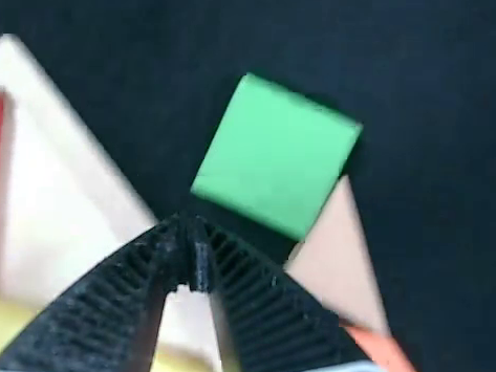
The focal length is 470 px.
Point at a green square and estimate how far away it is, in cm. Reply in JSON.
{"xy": [280, 147], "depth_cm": 13.0}
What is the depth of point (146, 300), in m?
0.10
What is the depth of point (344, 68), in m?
0.14
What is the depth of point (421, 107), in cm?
14.0
